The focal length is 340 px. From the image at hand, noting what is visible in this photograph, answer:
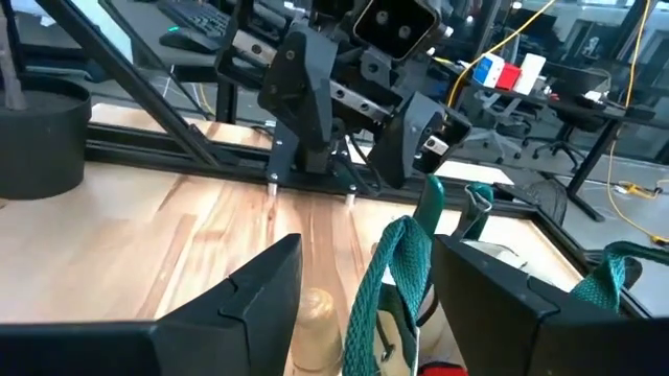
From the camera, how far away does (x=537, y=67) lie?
1.989m

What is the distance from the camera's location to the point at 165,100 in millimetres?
398

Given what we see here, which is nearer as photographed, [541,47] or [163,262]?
[163,262]

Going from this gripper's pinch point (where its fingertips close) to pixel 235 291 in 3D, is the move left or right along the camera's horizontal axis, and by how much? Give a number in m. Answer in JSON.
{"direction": "left", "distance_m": 0.032}

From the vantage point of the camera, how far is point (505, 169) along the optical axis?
314.4 cm

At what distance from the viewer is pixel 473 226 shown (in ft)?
0.588

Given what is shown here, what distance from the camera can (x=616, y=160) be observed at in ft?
13.258

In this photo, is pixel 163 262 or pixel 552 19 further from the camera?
pixel 552 19

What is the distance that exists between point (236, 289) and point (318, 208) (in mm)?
372

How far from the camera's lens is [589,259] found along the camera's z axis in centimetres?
43.9

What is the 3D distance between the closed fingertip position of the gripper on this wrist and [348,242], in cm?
29.0

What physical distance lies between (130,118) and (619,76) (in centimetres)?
347.2

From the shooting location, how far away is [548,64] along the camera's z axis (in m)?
2.267

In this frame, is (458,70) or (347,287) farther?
(458,70)

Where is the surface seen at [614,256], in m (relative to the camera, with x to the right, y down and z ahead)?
(0.136, 0.034, 0.166)

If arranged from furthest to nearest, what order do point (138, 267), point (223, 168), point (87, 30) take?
1. point (223, 168)
2. point (87, 30)
3. point (138, 267)

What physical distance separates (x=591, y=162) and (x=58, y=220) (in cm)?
338.8

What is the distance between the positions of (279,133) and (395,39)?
34.5cm

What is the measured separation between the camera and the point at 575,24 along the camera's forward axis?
128.46 inches

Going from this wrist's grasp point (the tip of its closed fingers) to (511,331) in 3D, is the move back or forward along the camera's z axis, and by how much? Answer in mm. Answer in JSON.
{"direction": "back", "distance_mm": 43}

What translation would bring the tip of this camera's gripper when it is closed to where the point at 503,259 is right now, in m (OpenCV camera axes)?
(0.077, 0.020, 0.073)

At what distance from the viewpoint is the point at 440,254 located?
9.9 centimetres

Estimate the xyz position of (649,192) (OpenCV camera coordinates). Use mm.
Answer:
(3079, 49, 3339)

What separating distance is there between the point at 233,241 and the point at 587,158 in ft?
10.662

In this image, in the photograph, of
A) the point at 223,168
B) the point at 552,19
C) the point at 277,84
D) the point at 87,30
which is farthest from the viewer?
the point at 552,19

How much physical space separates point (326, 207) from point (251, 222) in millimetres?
104

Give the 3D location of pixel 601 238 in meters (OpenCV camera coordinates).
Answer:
(1.853, 0.362, 2.380)
